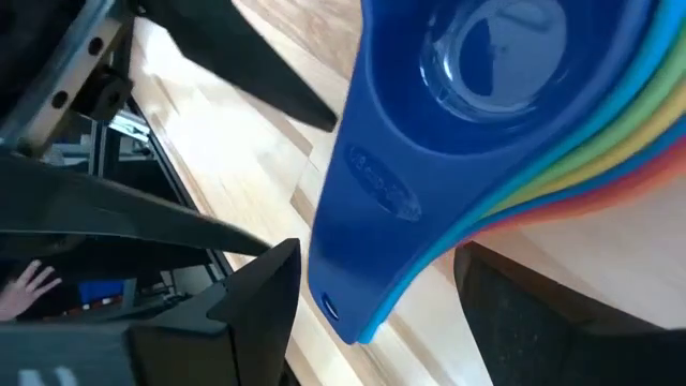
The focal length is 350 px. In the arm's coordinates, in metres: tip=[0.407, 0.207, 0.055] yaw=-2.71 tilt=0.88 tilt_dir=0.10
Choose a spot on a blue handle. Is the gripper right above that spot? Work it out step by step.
Blue handle: pixel (369, 204)
Where the gripper would land: (381, 255)
Gap right in the image ≈ 0.006 m, ignoring height (the point only appears left of the landing spot because of the viewpoint)
Gap up in the image ≈ 0.018 m
Image right, in the arm's axes = (cos(yaw), sin(yaw)) = (cos(-2.71), sin(-2.71)) = (-0.908, -0.418)
Image up, in the arm's axes = (-sin(yaw), cos(yaw)) = (0.418, -0.908)
Move = gap right × image right + gap up × image up = 0.006 × (-0.908, -0.418) + 0.018 × (0.418, -0.908) = (0.002, -0.019) m
Goal = tip + move = (0.407, 0.207) + (0.002, -0.019) = (0.409, 0.188) m
Distance to move = √(0.002² + (-0.019)²) = 0.019 m
Lined up (within 0.02 m)? 0.019 < 0.02, so yes
